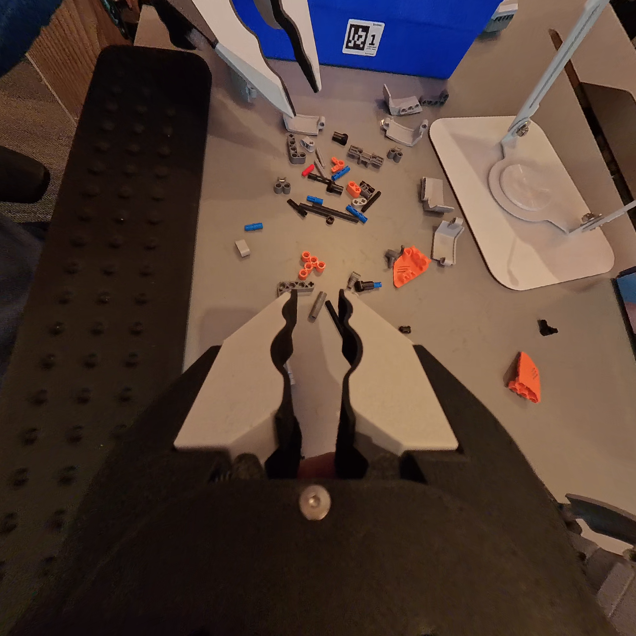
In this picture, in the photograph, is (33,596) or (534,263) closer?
(33,596)

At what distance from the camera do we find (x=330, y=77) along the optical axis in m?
0.315

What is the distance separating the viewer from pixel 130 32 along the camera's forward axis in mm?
337

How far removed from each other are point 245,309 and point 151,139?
0.545ft

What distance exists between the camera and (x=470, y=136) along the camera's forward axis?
1.050ft

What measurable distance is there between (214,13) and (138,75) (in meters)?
0.133

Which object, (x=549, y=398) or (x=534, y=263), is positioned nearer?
(x=549, y=398)

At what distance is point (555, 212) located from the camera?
0.300 meters

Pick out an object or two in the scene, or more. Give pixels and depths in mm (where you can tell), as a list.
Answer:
- black studded board (114,240): 196 mm
- thin black axle (333,314)
- panel (303,124): 283 mm
- blue bin (412,34): 296 mm
- grey tabletop (447,327): 244 mm
- grey holed beam (296,286)

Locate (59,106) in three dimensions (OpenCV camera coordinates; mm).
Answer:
(-1095, -893, 1129)

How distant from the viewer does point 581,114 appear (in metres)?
0.376

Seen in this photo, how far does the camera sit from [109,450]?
159 millimetres

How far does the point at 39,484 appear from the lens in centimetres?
14.9

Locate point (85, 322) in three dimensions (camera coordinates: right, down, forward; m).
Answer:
(-0.154, 0.003, 0.177)

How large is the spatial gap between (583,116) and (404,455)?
0.568 m

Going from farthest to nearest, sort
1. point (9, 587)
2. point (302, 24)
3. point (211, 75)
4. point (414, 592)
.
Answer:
point (211, 75)
point (302, 24)
point (9, 587)
point (414, 592)

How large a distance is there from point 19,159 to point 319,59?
0.437 meters

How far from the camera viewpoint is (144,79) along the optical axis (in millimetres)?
244
